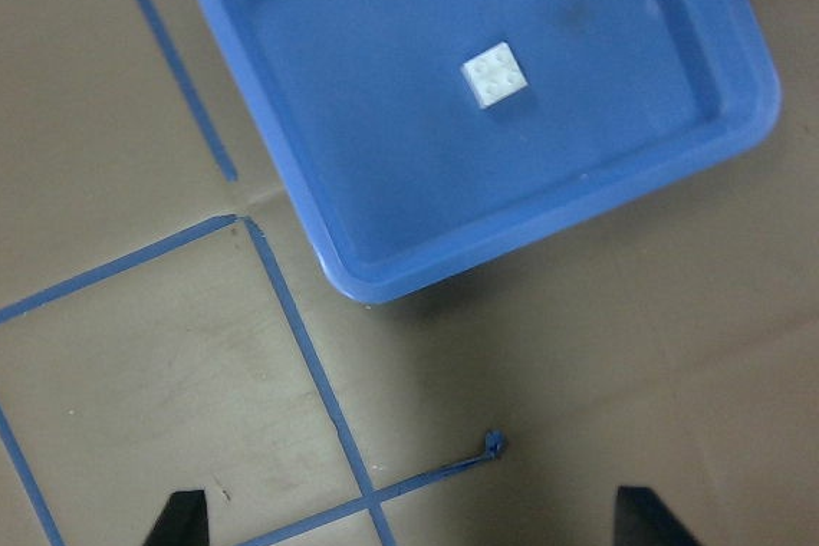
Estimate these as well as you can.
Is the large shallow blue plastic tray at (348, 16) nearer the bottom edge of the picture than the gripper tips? no
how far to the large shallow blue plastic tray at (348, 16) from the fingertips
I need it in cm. 38.5
